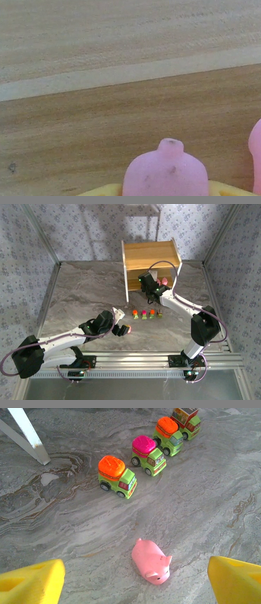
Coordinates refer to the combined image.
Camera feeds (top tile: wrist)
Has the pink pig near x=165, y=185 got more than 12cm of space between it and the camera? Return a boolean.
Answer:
False
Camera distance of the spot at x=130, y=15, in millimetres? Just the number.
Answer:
144
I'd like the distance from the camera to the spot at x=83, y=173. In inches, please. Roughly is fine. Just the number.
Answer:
4
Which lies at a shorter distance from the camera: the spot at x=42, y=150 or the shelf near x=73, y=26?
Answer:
spot at x=42, y=150
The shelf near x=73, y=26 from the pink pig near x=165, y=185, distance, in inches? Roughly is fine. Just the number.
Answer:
4
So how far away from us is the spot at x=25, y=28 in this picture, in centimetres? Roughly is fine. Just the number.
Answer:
15
